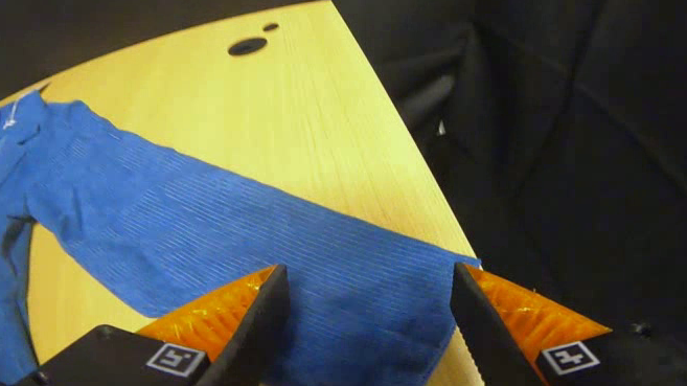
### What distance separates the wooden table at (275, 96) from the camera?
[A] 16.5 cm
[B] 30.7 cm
B

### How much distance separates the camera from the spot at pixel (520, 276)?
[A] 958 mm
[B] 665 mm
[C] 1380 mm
B

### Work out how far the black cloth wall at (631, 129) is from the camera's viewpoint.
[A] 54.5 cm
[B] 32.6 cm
B

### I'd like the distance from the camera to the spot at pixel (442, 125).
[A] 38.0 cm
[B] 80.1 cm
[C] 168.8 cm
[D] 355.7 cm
B

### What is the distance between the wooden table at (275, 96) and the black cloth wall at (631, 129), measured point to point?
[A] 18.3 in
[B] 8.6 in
A

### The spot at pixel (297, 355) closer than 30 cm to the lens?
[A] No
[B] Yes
B

